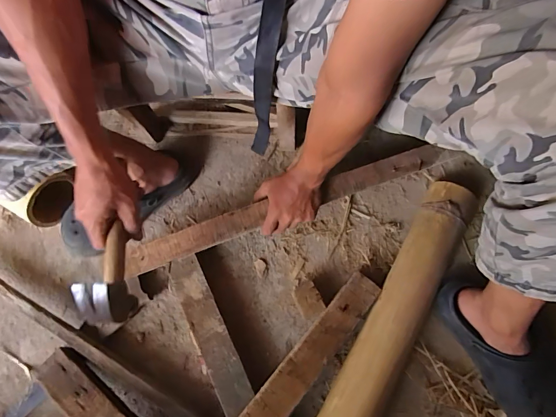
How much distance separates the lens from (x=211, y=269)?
70.2 centimetres

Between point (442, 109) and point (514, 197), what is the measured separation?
0.120 metres

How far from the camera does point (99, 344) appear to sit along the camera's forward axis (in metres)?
0.656

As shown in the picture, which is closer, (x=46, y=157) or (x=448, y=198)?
(x=46, y=157)

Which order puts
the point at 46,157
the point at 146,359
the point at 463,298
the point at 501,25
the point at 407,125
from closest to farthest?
the point at 501,25 → the point at 407,125 → the point at 46,157 → the point at 463,298 → the point at 146,359

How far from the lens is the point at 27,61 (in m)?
0.365

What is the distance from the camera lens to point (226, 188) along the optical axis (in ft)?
2.421

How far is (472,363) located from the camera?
0.632m

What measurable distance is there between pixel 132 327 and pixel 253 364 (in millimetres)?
242

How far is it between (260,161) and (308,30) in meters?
0.381

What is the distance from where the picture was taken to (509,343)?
0.549m

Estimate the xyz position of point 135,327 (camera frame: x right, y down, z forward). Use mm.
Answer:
(-271, 228, 679)

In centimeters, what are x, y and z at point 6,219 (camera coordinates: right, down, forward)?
(-57.1, 2.3, 74.8)

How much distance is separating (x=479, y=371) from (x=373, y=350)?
21.0 cm

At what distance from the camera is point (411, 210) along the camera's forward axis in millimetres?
712

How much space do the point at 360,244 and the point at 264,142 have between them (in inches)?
11.78

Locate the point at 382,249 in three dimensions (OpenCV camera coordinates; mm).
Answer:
(204, 80, 693)

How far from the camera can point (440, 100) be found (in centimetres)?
34.8

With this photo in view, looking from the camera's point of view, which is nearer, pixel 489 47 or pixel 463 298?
pixel 489 47

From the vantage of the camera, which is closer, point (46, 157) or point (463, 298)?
point (46, 157)

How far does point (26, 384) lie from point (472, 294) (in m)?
0.811

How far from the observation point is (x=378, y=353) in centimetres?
58.7

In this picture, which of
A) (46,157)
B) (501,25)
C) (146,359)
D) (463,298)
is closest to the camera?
(501,25)
